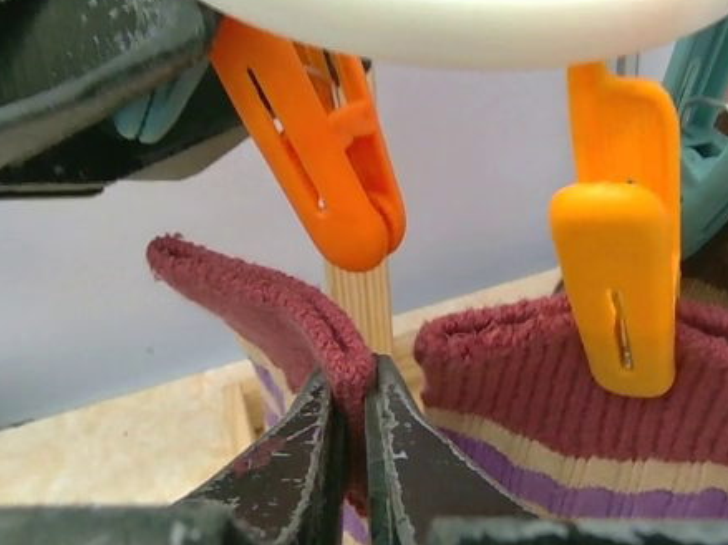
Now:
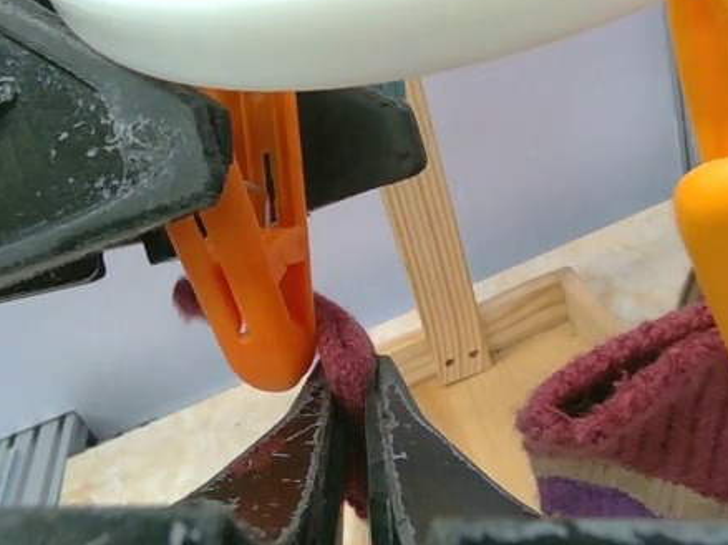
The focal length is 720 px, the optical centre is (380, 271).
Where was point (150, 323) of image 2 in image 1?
[41, 317]
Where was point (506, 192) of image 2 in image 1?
[425, 233]
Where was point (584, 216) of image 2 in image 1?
[493, 266]
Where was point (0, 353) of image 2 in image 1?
out of view
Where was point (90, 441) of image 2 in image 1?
out of view
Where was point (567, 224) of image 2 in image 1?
[477, 272]
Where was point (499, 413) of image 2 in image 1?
hidden
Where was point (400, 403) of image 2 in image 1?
on the gripper
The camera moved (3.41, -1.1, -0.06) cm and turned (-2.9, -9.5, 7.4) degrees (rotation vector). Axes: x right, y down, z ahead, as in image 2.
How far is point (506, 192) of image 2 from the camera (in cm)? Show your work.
Same point in image 1: (425, 233)
Lens distortion: small
Corrected for the turn = (425, 233) rotated by (2.9, 9.5, -7.4) degrees = (539, 181)
Parallax in x = 539 - 506 = 33 px
Pixels from centre = 539 - 380 = 159 px
Depth = (focal length · move right - pixels from centre · move ahead) / parallax = (720 · 3.41 - 159 · (-0.06)) / 33 = (2455.2 - (-9.54)) / 33 = 2464.74 / 33 = 74.7 cm
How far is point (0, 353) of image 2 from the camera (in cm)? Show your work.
Same point in image 1: out of view, so can't triangulate
Depth by eye ≈ 73.0 cm
